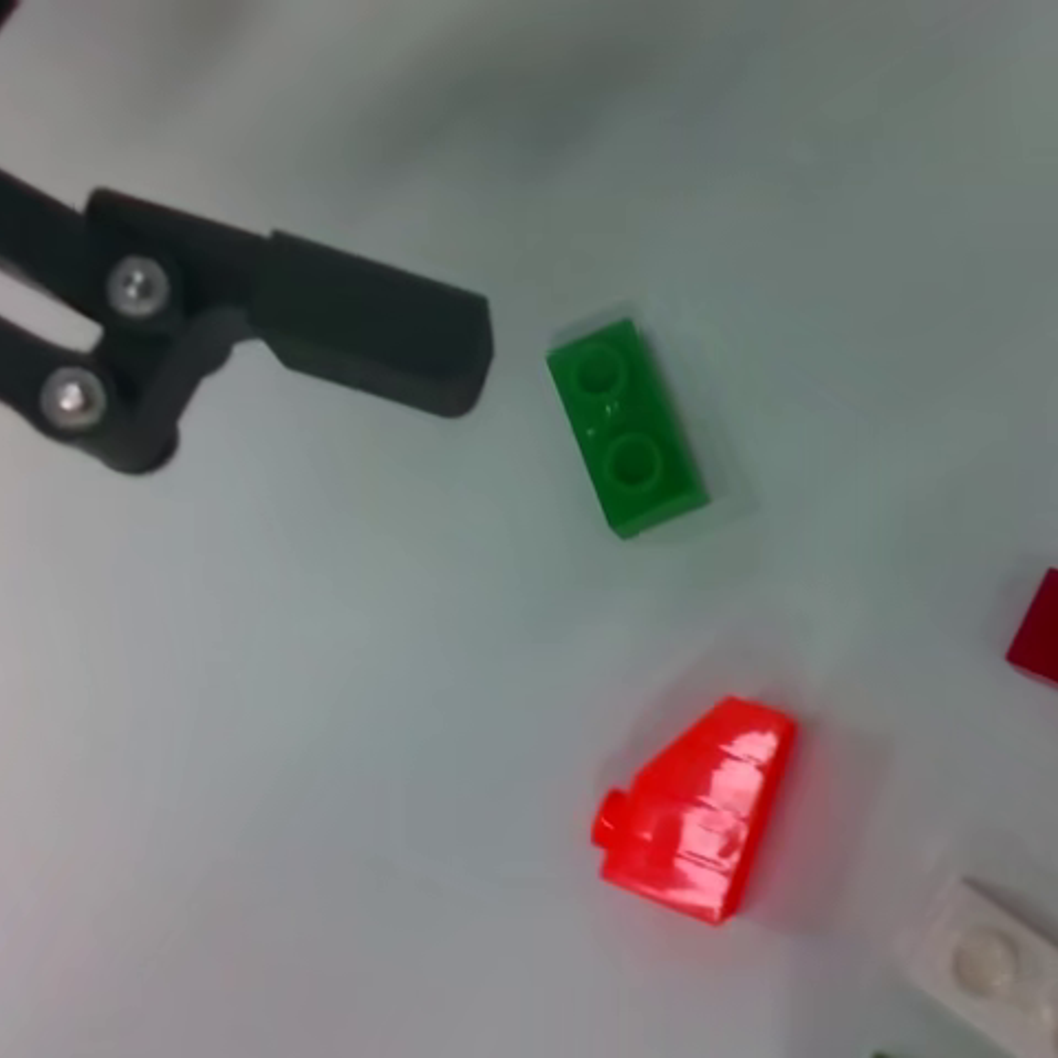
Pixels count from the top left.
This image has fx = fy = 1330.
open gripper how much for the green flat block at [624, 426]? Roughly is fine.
16 millimetres
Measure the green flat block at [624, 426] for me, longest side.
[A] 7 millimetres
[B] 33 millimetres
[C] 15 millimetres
B
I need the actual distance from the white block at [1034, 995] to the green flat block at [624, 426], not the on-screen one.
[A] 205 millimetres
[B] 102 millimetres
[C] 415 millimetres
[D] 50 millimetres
B
